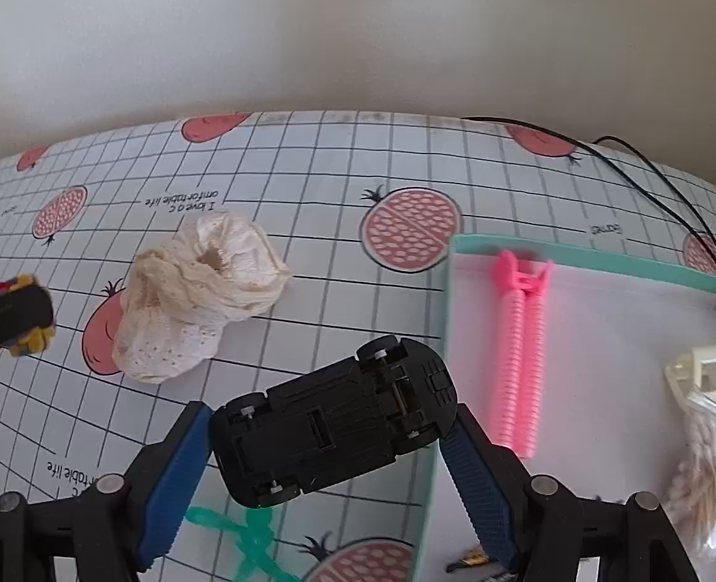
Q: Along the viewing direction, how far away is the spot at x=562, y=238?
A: 23.7 centimetres
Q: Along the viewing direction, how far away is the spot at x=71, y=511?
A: 5.7 centimetres
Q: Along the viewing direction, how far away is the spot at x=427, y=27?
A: 28.0 centimetres
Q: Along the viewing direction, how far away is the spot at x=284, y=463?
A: 9.8 centimetres
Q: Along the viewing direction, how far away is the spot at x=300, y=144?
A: 28.7 centimetres
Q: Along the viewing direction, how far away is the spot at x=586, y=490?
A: 15.3 centimetres
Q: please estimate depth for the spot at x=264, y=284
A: 20.7 centimetres
